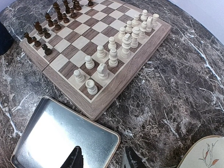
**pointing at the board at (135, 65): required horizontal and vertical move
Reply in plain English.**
The sideways and vertical offset from the gripper's axis to the board at (135, 65) is 2.4 in right and 1.1 in up.

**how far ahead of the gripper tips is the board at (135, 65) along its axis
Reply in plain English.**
The gripper's remaining advance to be level with the board at (135, 65) is 6.3 in.

